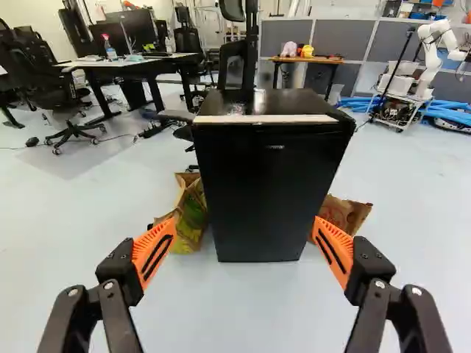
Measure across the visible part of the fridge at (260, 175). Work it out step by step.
Real size ≈ 44.6 cm
Edge pixels: (201, 175), (334, 175)
Apparent size = 334 − 201 = 133 px
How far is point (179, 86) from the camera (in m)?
4.185
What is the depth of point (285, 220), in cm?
74.0
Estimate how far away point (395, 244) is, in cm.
106.3
